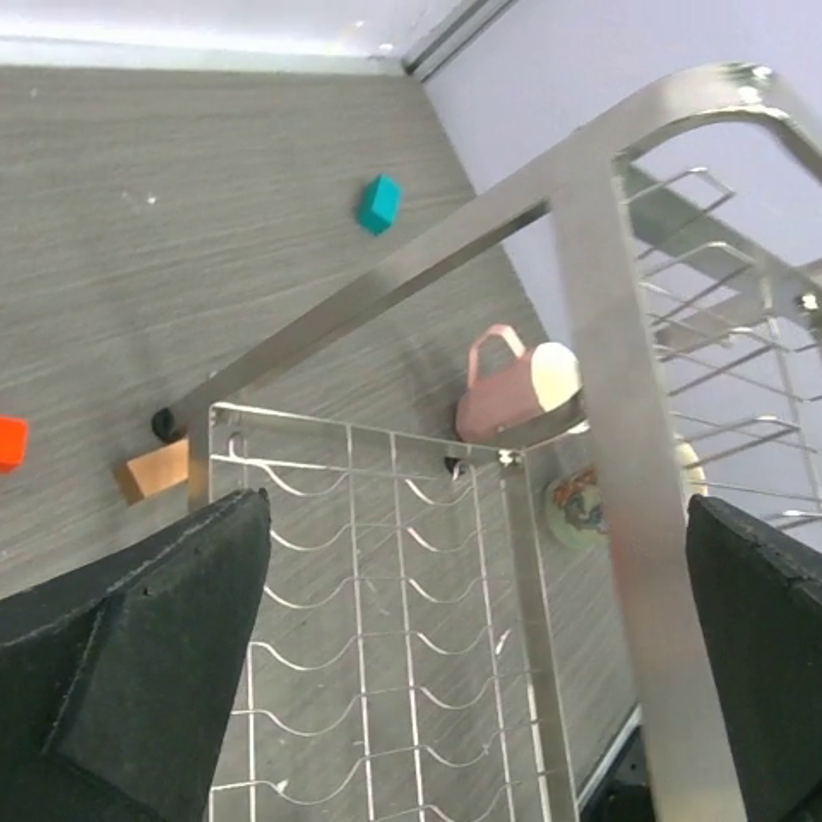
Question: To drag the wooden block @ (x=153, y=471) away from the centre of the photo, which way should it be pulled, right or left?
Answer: left

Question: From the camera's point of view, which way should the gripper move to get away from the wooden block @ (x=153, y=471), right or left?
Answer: right

